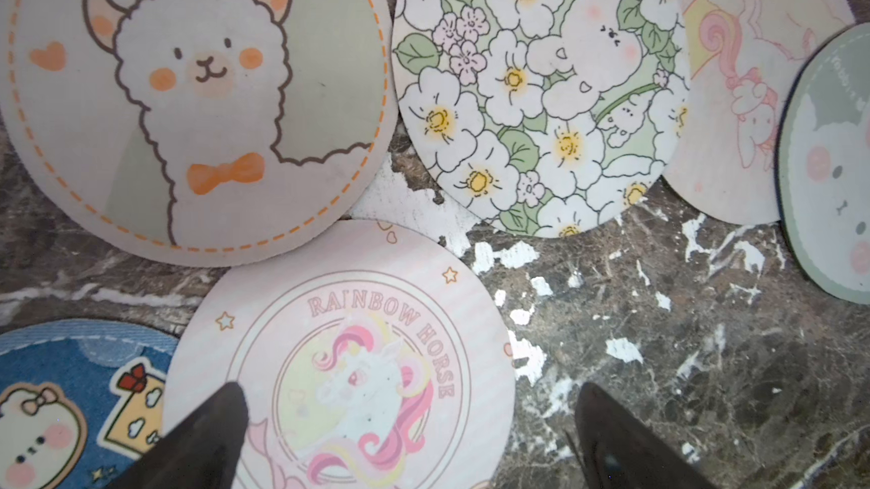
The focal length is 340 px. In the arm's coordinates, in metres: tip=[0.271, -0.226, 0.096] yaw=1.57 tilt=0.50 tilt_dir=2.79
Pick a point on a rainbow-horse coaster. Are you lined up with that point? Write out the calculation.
Rainbow-horse coaster: pixel (354, 319)
Where the gripper would land: (382, 310)
Offset right in the image ≈ -0.015 m
Offset up in the image ≈ -0.004 m
Image right, in the arm's axes = (cos(yaw), sin(yaw)) = (cos(1.57), sin(1.57)) = (0.001, 1.000)
Image up, in the arm's axes = (-sin(yaw), cos(yaw)) = (-1.000, 0.001)
Move = offset right × image right + offset up × image up = -0.015 × (0.001, 1.000) + (-0.004) × (-1.000, 0.001) = (0.004, -0.015) m
New position = tip + move = (0.271, -0.226) + (0.004, -0.015) = (0.275, -0.241) m
Length of the move = √(0.004² + (-0.015)²) = 0.016 m
Lined up (within 0.02 m)? 0.016 < 0.02, so yes
